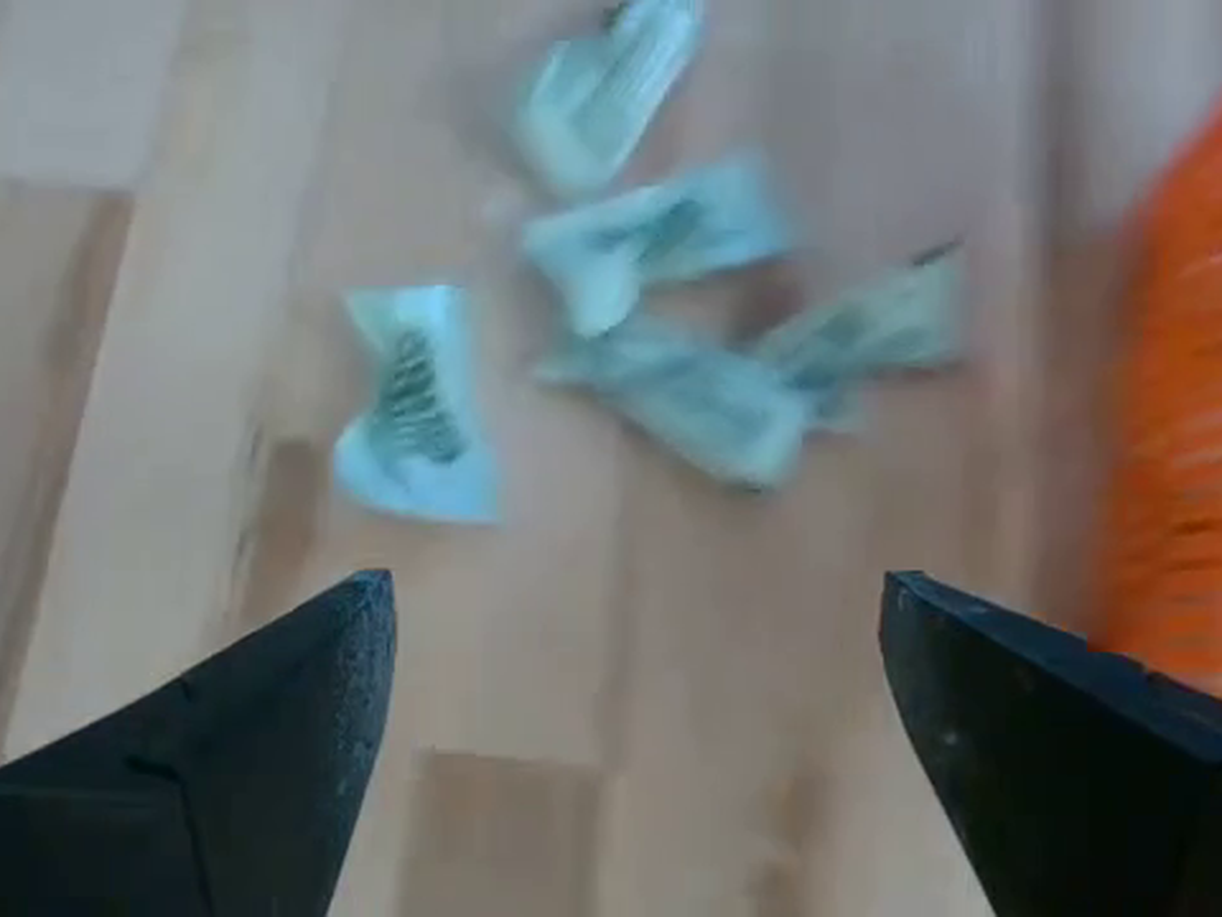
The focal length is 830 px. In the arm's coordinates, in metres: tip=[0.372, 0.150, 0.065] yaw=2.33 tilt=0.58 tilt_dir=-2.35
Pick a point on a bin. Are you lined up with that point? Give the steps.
Bin: at (1218, 436)
Spot straight below the gripper: (619, 619)
Error right in the picture ≈ 0.111 m
Error up in the picture ≈ 0.033 m
Picture right, in the arm's axes = (cos(yaw), sin(yaw)) = (cos(2.33), sin(2.33)) = (-0.688, 0.725)
Picture up, in the arm's axes = (-sin(yaw), cos(yaw)) = (-0.725, -0.688)
Move = error right × picture right + error up × picture up = 0.111 × (-0.688, 0.725) + 0.033 × (-0.725, -0.688) = (-0.100, 0.058) m
Goal = tip + move = (0.372, 0.150) + (-0.100, 0.058) = (0.272, 0.208) m
Distance to move = √((-0.100)² + 0.058²) = 0.116 m
Lined up (within 0.02 m)? 0.116 ≥ 0.02, so no
